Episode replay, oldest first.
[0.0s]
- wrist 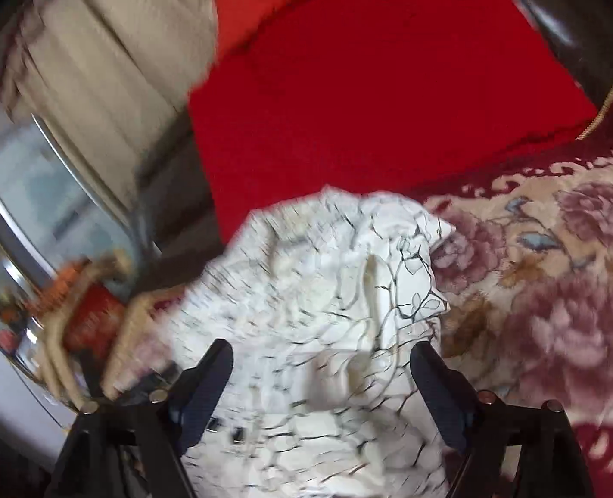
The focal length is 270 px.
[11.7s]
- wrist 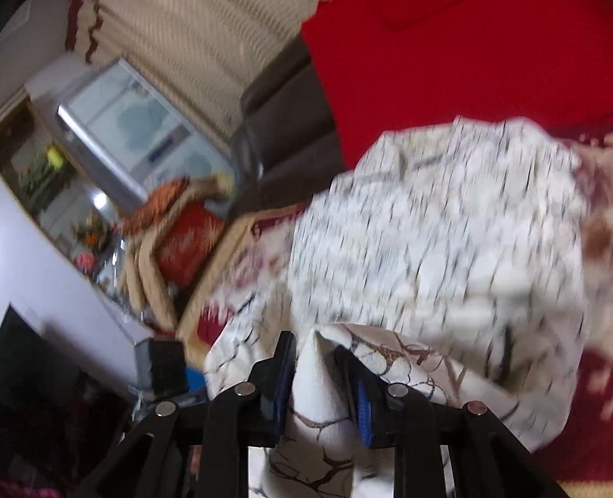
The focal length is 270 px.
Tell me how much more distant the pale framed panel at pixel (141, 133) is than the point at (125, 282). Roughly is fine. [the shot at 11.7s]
27 cm farther.
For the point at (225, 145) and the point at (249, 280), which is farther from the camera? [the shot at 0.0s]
The point at (225, 145), by depth.
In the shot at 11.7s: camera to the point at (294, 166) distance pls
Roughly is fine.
Depth: 84 cm.
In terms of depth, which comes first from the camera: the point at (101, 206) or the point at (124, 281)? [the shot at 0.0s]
The point at (124, 281), I think.
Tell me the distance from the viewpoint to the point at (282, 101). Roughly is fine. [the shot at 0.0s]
Around 53 cm.
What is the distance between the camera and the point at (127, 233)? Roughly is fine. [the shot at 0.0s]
It's 126 cm away.
